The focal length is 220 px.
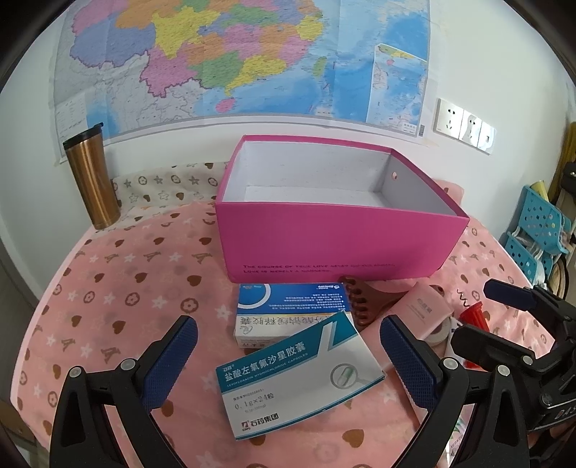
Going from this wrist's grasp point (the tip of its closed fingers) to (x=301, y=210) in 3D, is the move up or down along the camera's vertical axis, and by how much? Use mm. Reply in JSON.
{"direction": "up", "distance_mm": 71}

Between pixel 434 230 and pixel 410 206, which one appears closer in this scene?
pixel 434 230

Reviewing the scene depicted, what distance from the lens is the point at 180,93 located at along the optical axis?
11.79 inches

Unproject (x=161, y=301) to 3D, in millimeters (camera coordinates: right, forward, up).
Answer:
(-146, 219, -55)

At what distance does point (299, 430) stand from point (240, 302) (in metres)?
0.127

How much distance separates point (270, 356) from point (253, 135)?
344 millimetres

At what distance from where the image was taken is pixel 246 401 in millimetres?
133

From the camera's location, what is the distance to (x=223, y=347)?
0.619ft

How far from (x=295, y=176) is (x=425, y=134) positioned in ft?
1.058

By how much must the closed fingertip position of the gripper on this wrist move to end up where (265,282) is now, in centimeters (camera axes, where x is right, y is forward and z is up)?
(-2.7, 11.9, 0.2)

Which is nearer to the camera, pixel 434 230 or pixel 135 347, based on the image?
pixel 135 347

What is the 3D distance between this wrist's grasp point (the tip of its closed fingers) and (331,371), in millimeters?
56

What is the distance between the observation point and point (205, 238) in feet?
1.007

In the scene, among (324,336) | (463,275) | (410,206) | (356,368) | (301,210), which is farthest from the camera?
(410,206)

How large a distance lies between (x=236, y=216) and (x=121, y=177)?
391mm

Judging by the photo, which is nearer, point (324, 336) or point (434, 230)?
point (324, 336)

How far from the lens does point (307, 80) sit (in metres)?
0.312

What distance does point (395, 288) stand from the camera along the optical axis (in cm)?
25.8

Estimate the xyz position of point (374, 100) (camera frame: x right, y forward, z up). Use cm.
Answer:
(16.7, 33.7, 30.2)

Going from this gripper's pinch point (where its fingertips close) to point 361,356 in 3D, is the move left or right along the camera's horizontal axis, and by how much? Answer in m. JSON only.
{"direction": "right", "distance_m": 0.051}

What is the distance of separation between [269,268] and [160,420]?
189mm

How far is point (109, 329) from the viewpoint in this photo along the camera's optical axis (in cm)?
17.6

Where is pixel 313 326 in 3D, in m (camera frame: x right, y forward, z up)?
(0.019, 0.165, -0.057)

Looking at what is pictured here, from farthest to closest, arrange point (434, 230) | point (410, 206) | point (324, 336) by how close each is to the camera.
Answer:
point (410, 206), point (434, 230), point (324, 336)

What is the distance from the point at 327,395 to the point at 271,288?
11.6 cm

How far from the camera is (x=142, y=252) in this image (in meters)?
0.275

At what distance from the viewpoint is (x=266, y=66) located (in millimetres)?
288
